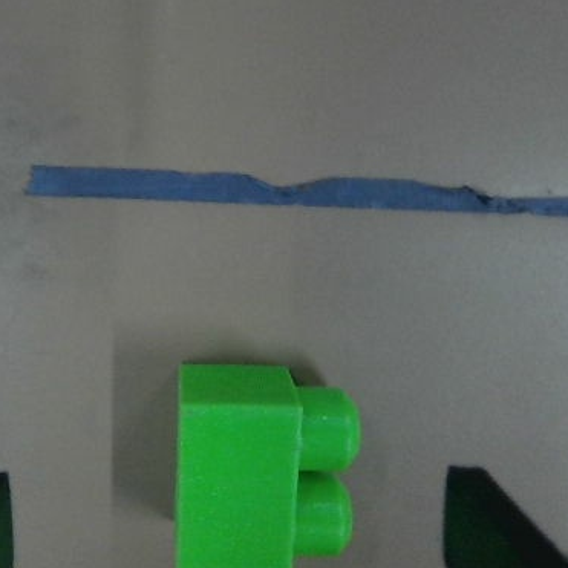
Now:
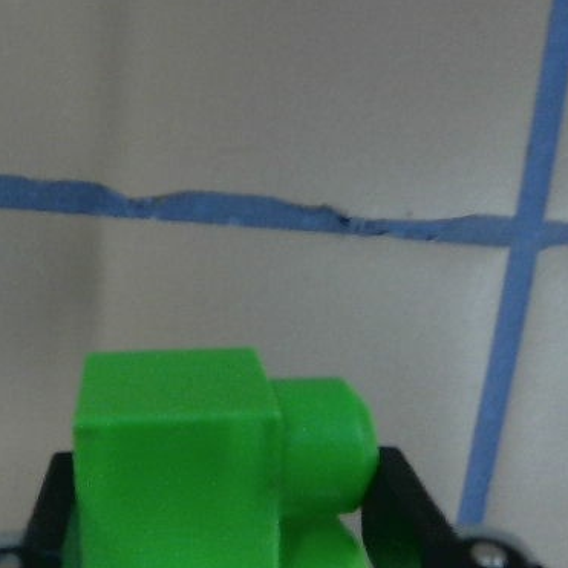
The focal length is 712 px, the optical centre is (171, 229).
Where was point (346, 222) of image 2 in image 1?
[487, 201]
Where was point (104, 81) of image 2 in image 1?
[251, 78]
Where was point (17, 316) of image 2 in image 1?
[172, 299]
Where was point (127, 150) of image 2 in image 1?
[273, 141]
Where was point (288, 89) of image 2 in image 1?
[427, 76]
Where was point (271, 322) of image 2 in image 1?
[412, 300]
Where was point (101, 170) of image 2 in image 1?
[248, 161]
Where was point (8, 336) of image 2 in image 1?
[164, 317]
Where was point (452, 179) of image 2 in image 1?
out of view
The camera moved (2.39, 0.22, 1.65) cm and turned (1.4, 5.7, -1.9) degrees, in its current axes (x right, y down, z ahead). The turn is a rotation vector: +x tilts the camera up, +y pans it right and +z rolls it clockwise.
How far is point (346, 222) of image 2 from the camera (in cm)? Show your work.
Match in image 1: (487, 201)
Lens distortion: small
Without the rotation = (487, 201) rotated by (-1.4, -5.7, 1.9) degrees = (406, 228)
Parallax in x = 406 - 346 = 60 px
Pixels from centre = 406 - 171 = 235 px
Depth = (focal length · move right - pixels from centre · move ahead) / parallax = (712 · 2.39 - 235 · 1.65) / 60 = (1701.68 - 387.75) / 60 = 1313.93 / 60 = 21.9 cm
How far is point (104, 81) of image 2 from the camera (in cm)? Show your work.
Match in image 1: (251, 78)
Lens distortion: small
Without the rotation = (251, 78) rotated by (-1.4, -5.7, 1.9) degrees = (184, 99)
Parallax in x = 184 - 104 = 80 px
Pixels from centre = 184 - 171 = 13 px
Depth = (focal length · move right - pixels from centre · move ahead) / parallax = (712 · 2.39 - 13 · 1.65) / 80 = (1701.68 - 21.45) / 80 = 1680.23 / 80 = 21.0 cm
